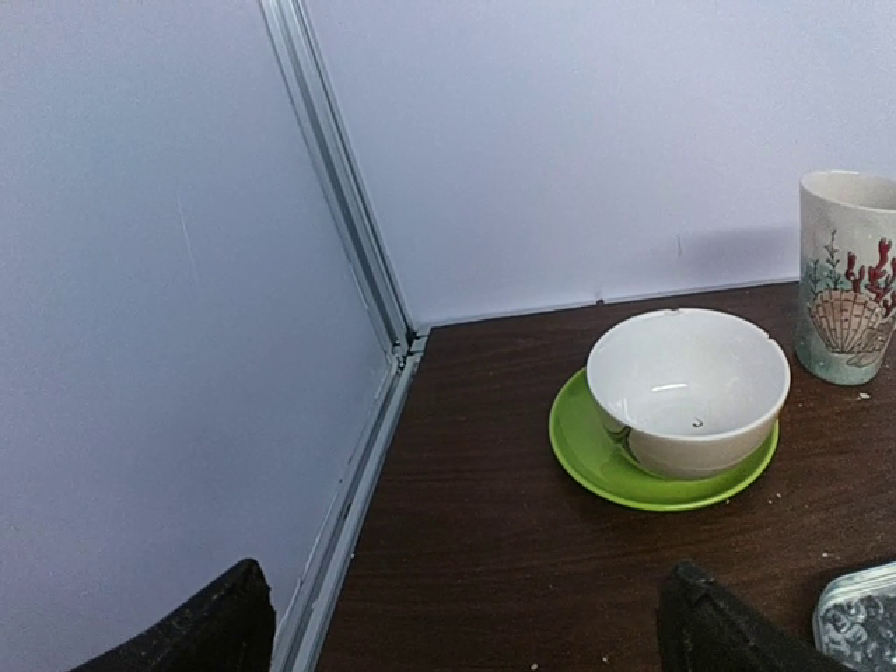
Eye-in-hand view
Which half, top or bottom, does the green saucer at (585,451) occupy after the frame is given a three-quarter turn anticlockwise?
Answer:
bottom
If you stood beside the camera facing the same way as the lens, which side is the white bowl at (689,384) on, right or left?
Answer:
right
